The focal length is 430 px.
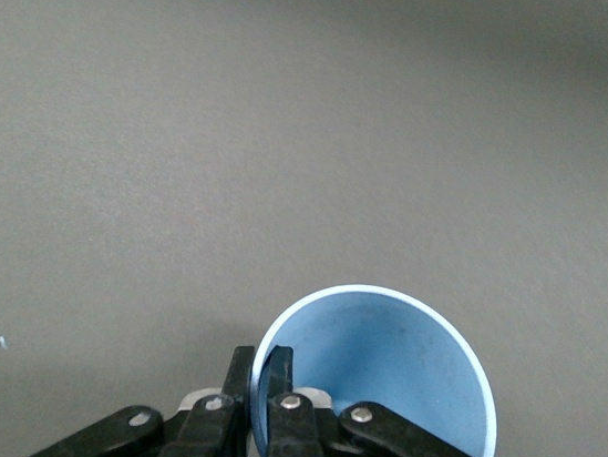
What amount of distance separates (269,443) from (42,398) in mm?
221

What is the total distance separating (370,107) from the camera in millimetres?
295

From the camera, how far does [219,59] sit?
30.3 centimetres

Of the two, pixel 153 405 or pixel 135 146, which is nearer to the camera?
pixel 153 405

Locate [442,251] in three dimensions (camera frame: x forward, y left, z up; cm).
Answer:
(27.1, -8.7, -1.4)

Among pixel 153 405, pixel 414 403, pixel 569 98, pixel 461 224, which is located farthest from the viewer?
pixel 569 98

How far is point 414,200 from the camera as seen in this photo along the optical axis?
0.279 metres

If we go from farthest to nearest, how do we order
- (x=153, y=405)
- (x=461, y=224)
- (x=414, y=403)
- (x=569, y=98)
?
(x=569, y=98) → (x=461, y=224) → (x=153, y=405) → (x=414, y=403)

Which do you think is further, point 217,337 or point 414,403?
point 217,337

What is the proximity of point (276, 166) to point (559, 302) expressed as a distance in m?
0.195

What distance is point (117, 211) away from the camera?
0.277 metres

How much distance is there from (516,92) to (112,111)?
0.280 meters

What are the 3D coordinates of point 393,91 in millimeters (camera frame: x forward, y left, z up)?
(298, -62, 94)

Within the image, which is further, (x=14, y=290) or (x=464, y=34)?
(x=464, y=34)

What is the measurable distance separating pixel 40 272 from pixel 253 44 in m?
0.210

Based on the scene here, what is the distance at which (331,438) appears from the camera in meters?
0.110

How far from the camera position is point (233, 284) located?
26.6cm

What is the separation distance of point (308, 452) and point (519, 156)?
26.0cm

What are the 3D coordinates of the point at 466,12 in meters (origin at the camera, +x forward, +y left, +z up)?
(0.313, -0.118, 0.157)

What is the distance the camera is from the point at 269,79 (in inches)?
11.80

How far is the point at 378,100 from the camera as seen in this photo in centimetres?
29.6

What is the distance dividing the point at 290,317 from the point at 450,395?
6.5 cm

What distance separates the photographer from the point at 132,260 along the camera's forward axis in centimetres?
26.9
